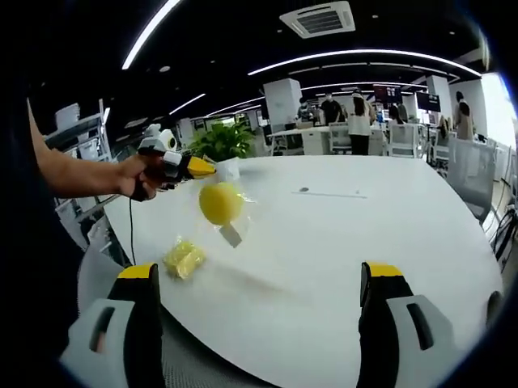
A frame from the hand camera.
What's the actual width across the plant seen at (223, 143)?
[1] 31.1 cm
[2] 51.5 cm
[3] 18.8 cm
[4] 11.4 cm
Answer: [3]
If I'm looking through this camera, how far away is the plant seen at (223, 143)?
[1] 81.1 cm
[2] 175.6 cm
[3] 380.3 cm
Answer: [1]
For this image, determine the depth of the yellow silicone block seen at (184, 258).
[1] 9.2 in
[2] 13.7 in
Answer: [2]
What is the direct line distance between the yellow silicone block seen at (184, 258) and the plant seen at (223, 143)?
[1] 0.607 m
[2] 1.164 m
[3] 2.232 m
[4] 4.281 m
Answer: [1]
